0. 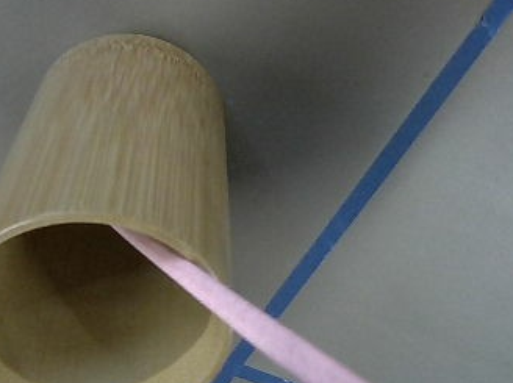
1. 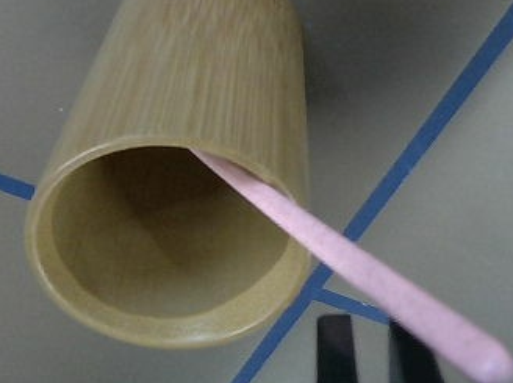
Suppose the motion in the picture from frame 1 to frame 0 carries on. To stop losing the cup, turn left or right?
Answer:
left
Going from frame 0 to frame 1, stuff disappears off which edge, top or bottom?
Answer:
top
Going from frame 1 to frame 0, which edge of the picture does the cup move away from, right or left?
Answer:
right
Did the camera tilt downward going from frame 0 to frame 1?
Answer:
yes
